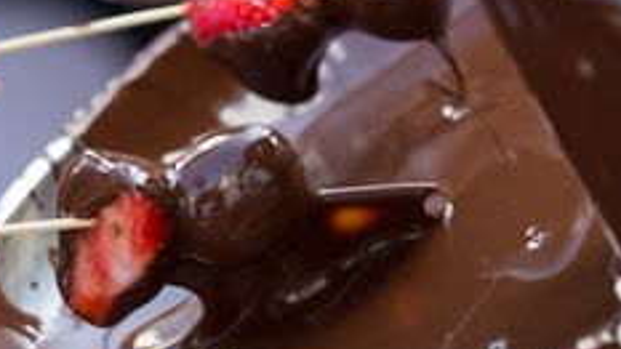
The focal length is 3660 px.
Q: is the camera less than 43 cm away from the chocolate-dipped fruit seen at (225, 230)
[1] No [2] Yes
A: [1]
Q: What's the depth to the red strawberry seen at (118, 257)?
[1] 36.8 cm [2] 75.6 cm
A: [2]
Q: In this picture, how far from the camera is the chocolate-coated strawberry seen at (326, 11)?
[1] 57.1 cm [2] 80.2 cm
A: [2]
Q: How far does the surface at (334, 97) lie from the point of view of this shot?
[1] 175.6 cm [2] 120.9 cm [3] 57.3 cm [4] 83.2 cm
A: [4]
